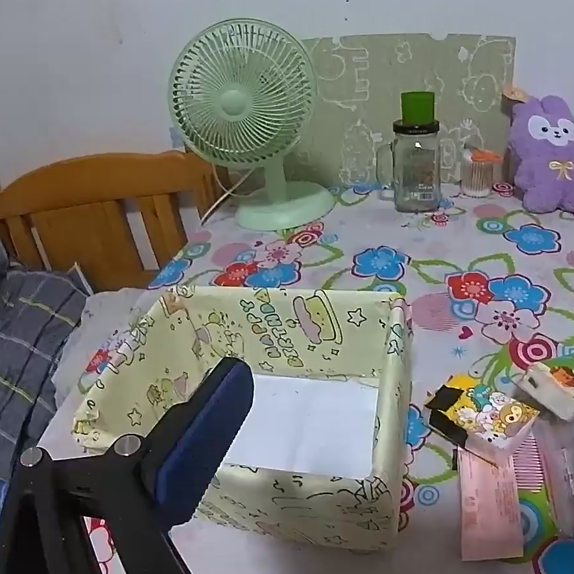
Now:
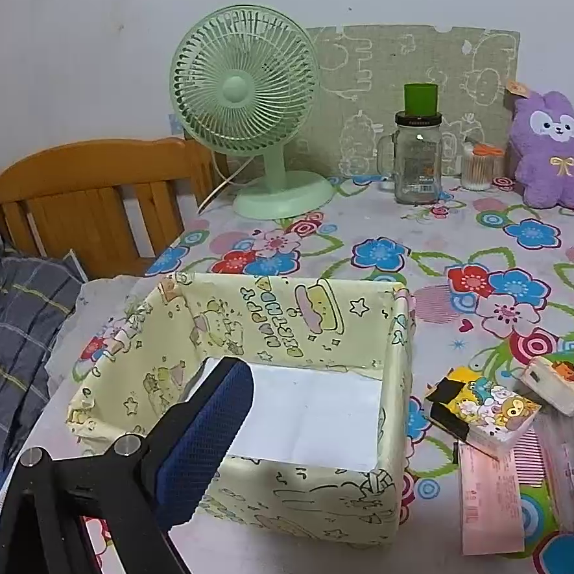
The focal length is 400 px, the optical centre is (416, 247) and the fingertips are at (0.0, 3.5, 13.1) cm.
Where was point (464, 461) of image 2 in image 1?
[462, 467]
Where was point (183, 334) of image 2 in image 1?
[185, 346]
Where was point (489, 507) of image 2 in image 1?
[488, 512]
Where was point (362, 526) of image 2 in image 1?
[361, 533]
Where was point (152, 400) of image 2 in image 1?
[155, 410]
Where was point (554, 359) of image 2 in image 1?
[552, 364]
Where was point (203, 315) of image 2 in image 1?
[204, 327]
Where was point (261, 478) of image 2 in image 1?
[259, 486]
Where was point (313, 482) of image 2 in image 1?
[310, 489]
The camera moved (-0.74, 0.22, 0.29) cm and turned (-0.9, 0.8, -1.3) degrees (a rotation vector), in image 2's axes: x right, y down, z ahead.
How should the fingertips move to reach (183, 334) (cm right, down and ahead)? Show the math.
Same point in image 1: (185, 346)
Lens distortion: too large to triangulate
Depth by eye ≈ 28.1 cm
Right of the camera ≈ -19.0 cm
Down from the camera ≈ 7.2 cm
From the fingertips = (right, down, depth) − fingertips = (-19.0, 7.2, 28.1) − (0.0, 3.5, 13.1) = (-19.0, 3.7, 15.0) cm
Between the fingers? no
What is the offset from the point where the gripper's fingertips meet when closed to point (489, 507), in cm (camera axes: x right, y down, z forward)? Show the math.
Same point in image 1: (488, 512)
Lens distortion: too large to triangulate
Depth by eye ≈ 21.2 cm
Right of the camera ≈ 4.7 cm
Down from the camera ≈ 16.5 cm
From the fingertips = (right, down, depth) − fingertips = (4.7, 16.5, 21.2) − (0.0, 3.5, 13.1) = (4.7, 13.0, 8.1) cm
Between the fingers? no
